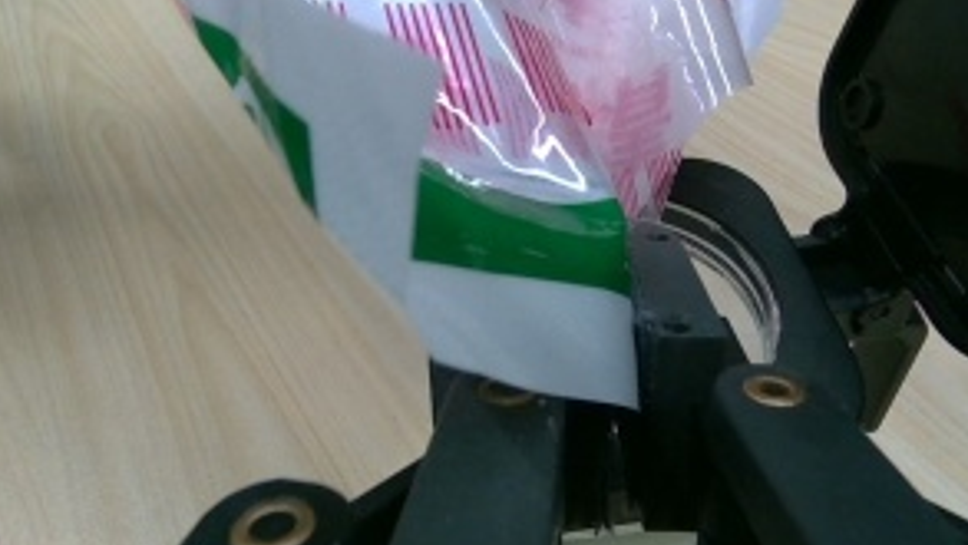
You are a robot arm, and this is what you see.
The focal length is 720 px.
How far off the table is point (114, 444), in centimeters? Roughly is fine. 0
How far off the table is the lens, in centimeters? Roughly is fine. 19
